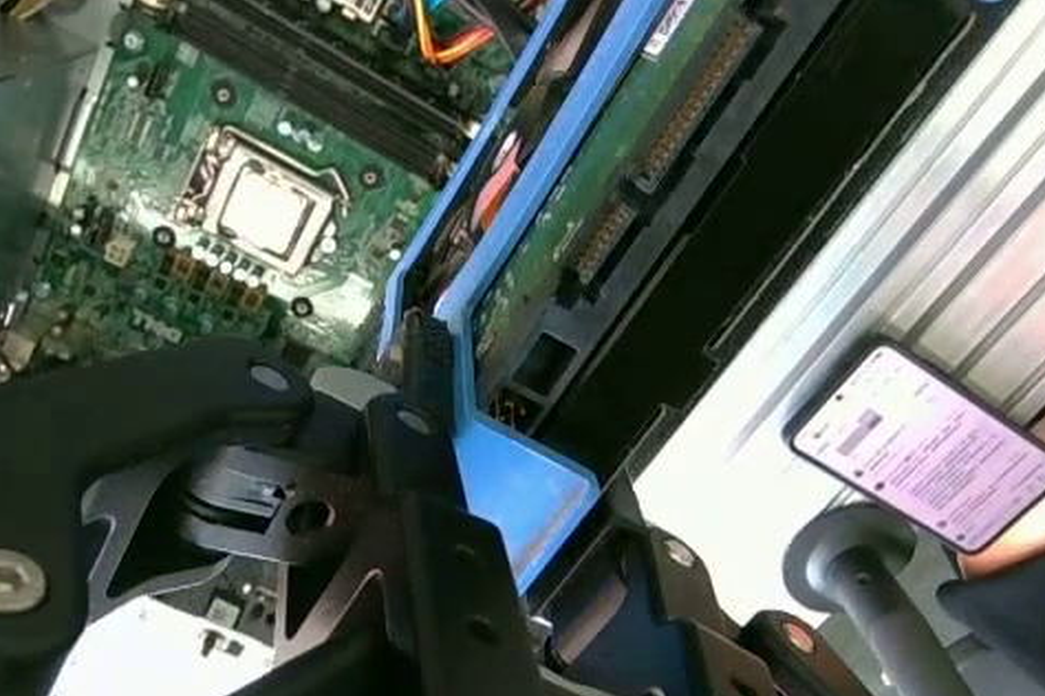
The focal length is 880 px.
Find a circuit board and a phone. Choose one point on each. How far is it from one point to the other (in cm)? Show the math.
Circuit board: at (638, 137), depth ≈ 12.2 cm
Phone: at (896, 430), depth ≈ 48.7 cm
Offset in the image plane ≈ 23.1 cm
Depth offset = 48.7 - 12.2 = 36.5 cm
Distance = √(offset in the image plane² + depth offset²) = √(23.1² + 36.5²) = 43.2 cm
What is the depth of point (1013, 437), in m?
0.491
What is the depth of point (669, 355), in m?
0.133
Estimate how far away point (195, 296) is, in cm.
44.1
